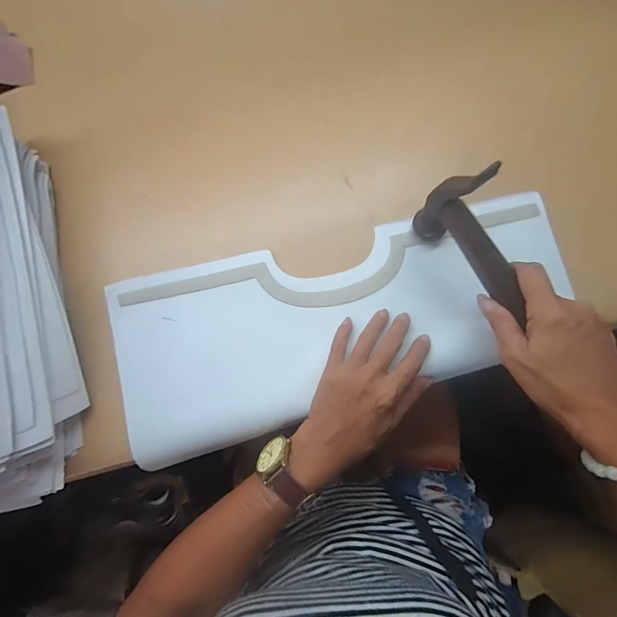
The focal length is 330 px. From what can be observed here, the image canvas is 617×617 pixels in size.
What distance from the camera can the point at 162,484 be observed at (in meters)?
0.78

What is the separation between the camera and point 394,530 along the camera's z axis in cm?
34.5

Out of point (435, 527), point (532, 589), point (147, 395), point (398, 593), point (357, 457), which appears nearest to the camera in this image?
point (398, 593)

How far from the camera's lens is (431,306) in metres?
0.32

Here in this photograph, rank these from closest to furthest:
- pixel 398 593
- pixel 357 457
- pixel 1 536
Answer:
pixel 398 593 < pixel 357 457 < pixel 1 536

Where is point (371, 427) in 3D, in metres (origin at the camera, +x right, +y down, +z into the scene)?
(0.051, 0.097, 0.269)

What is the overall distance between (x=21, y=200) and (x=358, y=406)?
1.134 feet

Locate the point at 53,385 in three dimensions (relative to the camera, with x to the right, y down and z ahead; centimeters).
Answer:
(-21.3, 6.5, 27.7)

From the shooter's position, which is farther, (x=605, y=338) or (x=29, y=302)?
(x=29, y=302)

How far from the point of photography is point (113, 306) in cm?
32.7

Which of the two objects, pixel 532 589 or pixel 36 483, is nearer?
pixel 36 483

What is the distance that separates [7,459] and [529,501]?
0.76 meters

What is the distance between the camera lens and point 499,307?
10.37 inches

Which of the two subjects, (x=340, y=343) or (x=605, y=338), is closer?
(x=605, y=338)

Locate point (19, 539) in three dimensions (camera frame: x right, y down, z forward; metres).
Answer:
(-0.568, 0.454, 0.651)

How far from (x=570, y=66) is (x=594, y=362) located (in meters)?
0.44

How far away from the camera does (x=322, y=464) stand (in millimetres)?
271

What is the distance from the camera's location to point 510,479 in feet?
2.13

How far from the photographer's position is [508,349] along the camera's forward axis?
246 mm

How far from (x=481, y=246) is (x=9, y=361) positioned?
38.5cm

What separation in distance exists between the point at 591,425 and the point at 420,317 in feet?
0.47

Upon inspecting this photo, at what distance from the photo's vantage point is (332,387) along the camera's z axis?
0.923 feet

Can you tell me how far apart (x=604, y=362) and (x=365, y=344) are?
161 millimetres
